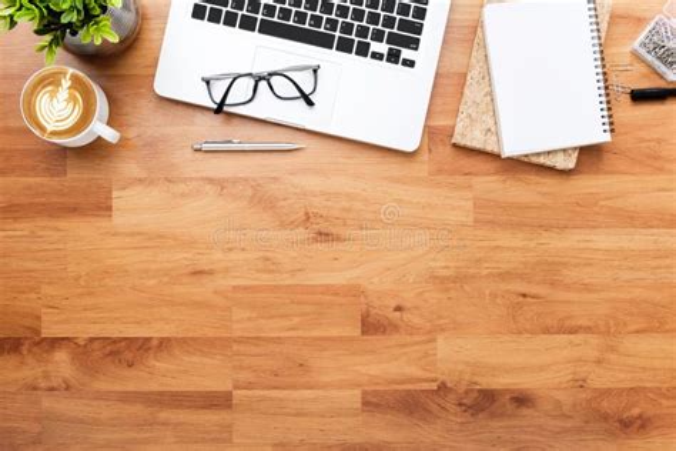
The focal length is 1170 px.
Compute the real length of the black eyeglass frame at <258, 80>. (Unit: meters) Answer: It measures roughly 0.13 metres.
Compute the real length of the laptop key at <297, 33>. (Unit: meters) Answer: It measures roughly 0.09 metres.
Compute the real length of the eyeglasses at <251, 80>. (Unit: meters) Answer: It measures roughly 0.13 metres.
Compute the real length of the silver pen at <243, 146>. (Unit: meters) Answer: It measures roughly 0.13 metres.
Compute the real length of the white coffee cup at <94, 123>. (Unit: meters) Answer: It measures roughly 0.13 metres.
